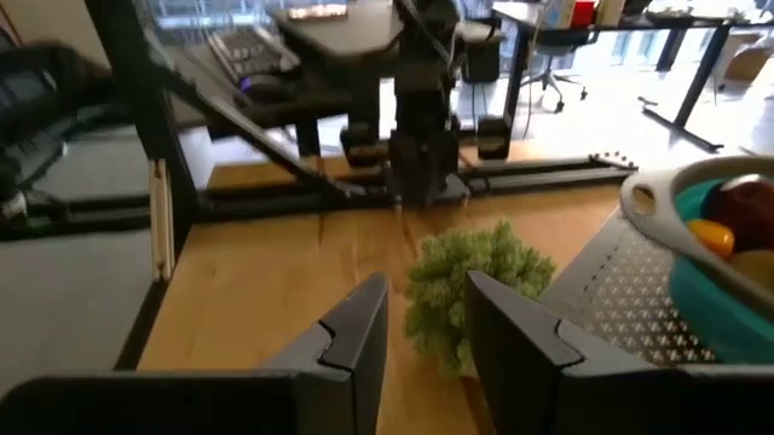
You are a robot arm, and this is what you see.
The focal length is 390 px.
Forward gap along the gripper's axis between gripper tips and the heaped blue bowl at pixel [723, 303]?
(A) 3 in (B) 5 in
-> (A)
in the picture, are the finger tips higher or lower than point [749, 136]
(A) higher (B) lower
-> (B)
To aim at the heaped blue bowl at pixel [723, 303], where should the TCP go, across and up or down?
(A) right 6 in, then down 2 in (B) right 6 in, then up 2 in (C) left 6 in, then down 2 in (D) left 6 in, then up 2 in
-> (A)
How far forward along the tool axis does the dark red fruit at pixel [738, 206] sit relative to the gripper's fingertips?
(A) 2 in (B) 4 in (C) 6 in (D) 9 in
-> (C)
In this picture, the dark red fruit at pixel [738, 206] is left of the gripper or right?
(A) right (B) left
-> (A)
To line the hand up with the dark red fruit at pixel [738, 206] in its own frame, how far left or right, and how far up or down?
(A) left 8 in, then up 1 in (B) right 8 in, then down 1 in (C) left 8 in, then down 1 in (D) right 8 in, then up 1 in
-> (B)
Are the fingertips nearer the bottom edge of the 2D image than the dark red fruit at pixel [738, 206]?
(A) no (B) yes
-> (B)
